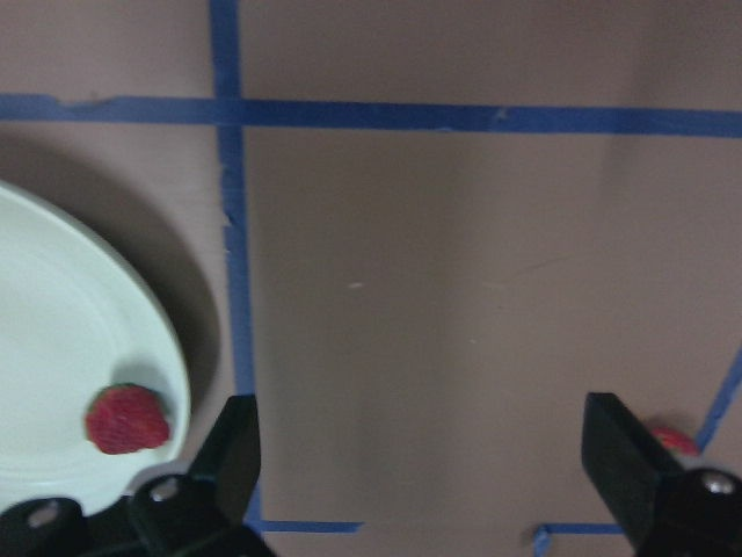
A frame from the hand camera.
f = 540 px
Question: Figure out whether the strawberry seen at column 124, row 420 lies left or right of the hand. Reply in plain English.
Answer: To reach the strawberry seen at column 124, row 420, the hand has to go left.

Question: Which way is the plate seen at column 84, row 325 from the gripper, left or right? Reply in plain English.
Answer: The lateral correction needed for the plate is to the left.

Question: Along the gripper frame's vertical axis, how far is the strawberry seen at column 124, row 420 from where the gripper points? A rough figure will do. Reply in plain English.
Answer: In the tool frame, the up-or-down offset from the tool line to the strawberry seen at column 124, row 420 is 4 cm down.

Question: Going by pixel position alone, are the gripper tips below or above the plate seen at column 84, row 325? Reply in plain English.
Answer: The gripper tips appear below the plate seen at column 84, row 325 in the image.

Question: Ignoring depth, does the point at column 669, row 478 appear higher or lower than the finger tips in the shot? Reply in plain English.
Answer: In the shot, the point at column 669, row 478 appears lower than the finger tips.

